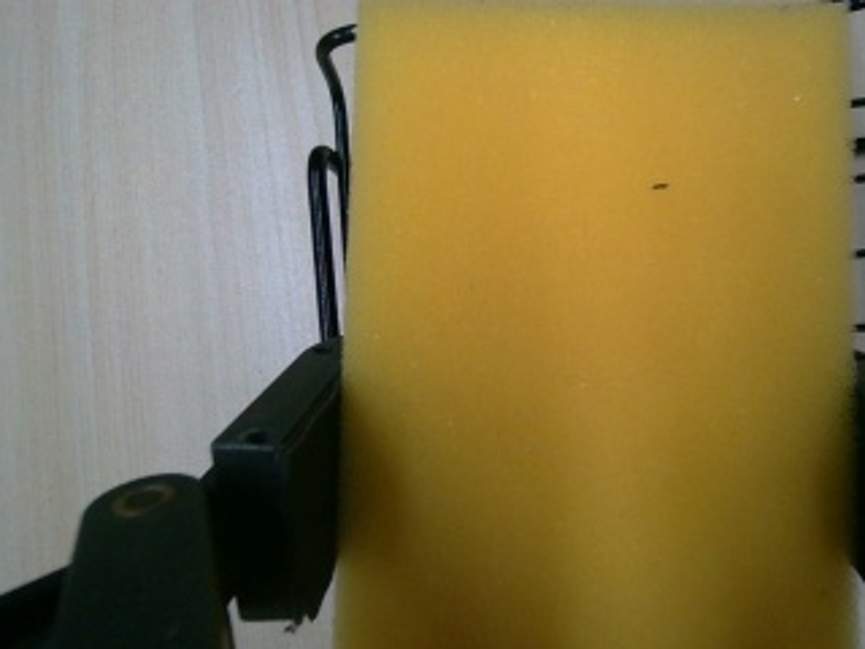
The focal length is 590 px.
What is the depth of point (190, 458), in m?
0.17
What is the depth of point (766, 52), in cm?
7.8
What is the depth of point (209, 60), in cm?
18.0
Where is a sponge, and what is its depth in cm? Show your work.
Location: (598, 325)
Edge pixels: (347, 324), (850, 324)
Span in the image = 850 - 347 = 503 px
Real span: about 6.9 cm
Distance = focal length * real span / span in the image = 590 * 6.9 / 503 = 8.1 cm
